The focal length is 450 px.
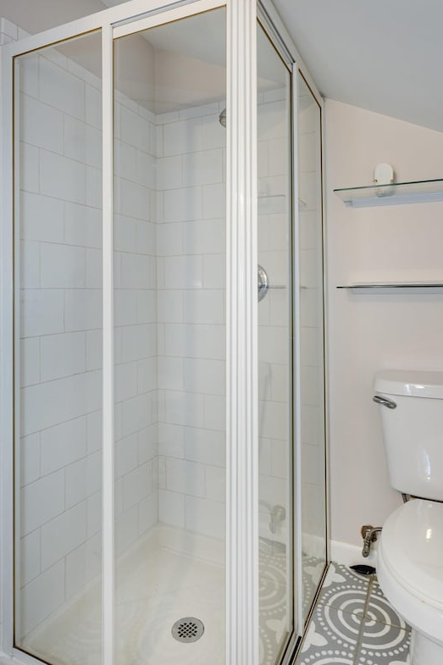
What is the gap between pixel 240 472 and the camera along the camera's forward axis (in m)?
1.05

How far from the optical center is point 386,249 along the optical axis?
5.50ft

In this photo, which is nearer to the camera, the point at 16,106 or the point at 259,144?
the point at 259,144

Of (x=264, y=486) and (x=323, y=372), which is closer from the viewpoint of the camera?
(x=264, y=486)

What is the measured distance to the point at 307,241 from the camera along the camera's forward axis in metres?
1.54

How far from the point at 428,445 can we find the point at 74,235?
4.25 ft

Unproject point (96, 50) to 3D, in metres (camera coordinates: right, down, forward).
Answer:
(-0.33, -0.75, 1.23)

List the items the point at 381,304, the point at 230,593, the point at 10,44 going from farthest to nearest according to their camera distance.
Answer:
1. the point at 381,304
2. the point at 10,44
3. the point at 230,593

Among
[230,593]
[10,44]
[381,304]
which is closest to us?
[230,593]

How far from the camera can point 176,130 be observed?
1209 mm

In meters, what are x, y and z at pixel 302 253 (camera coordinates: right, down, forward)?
(0.26, -0.25, 1.47)

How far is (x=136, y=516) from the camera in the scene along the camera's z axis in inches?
49.4

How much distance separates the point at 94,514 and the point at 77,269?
0.70 metres

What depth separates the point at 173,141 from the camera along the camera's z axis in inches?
47.8

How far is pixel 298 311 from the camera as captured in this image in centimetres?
140

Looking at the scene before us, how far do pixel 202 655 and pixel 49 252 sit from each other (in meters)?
1.19

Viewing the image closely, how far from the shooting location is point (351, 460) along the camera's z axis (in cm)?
178

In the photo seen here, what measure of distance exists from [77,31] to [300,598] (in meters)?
1.80

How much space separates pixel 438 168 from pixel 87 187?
1.19 meters

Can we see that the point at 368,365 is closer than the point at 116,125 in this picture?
No

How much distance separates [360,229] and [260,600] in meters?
1.29

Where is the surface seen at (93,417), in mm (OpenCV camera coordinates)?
(-359, 239, 1268)

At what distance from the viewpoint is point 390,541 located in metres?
1.25
